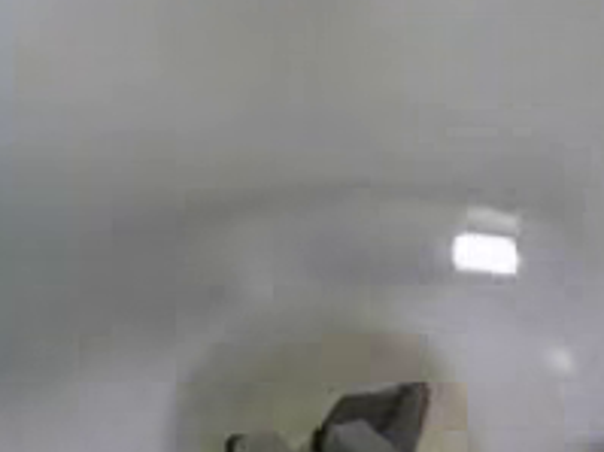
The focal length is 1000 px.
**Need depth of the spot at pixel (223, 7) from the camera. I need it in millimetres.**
Roughly 351 millimetres.

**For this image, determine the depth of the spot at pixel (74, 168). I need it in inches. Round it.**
Roughly 13 inches.

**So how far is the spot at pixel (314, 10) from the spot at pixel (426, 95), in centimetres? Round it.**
Roughly 5 centimetres.

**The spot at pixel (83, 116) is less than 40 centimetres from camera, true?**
Yes.

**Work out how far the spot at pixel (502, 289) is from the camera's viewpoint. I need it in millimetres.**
Roughly 328 millimetres.

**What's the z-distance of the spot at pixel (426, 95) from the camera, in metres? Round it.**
Roughly 0.35 metres.

